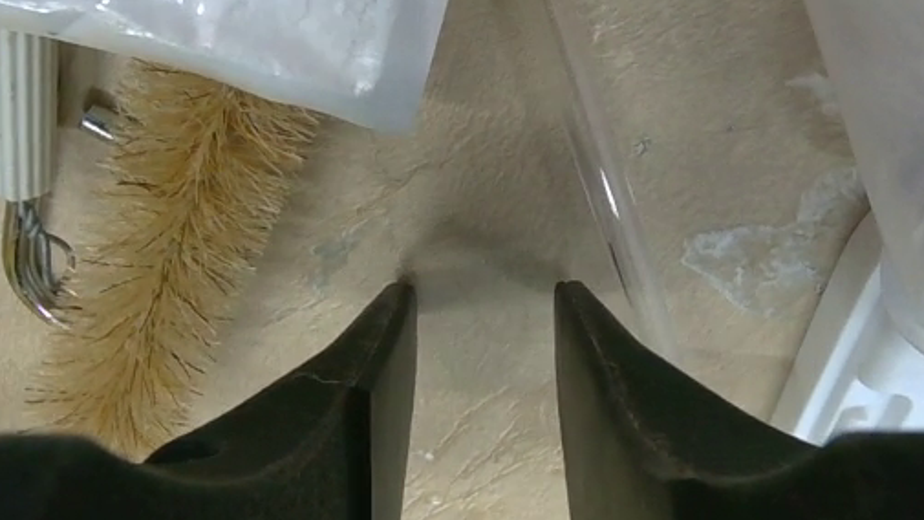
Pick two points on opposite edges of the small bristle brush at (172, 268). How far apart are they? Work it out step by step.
Real size: about 2.4 cm
Endpoints: (88, 241), (238, 290)
Size in pixels = sqrt((238 - 88)^2 + (290 - 241)^2) = 158 px
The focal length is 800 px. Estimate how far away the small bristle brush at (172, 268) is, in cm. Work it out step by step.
Distance = focal length * real size / size in pixels = 800 * 2.4 / 158 = 12.2 cm
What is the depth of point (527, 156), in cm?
13.3
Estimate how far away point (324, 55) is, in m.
0.093
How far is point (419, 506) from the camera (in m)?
0.196
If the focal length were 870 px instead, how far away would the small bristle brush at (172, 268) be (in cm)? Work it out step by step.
Distance = focal length * real size / size in pixels = 870 * 2.4 / 158 = 13.2 cm
